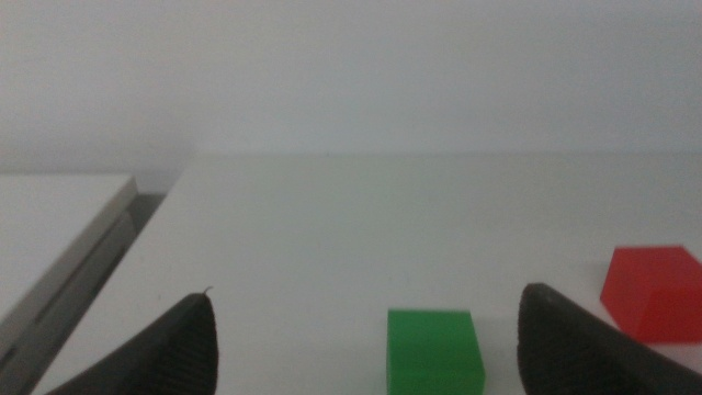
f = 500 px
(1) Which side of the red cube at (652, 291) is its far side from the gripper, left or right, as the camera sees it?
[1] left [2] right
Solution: 2
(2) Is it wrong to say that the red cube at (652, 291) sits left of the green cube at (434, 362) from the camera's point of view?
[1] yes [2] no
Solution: 1
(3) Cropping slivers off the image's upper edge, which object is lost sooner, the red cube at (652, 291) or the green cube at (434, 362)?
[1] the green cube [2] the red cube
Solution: 2
